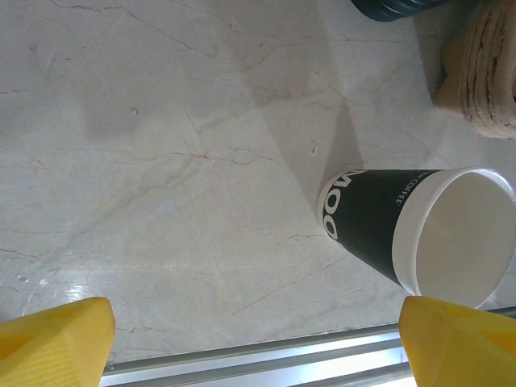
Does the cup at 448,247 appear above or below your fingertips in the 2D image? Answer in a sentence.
The cup at 448,247 appears above the fingertips in the 2D image.
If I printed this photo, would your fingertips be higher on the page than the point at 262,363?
Yes.
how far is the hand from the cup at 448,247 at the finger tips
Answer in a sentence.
Measured at the fingertips, my distance to the cup at 448,247 is 178 mm.
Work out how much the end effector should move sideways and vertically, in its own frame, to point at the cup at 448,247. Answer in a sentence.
The in-plane displacement from the gripper axis to the cup at 448,247 amounts to 132 mm right and 54 mm down.
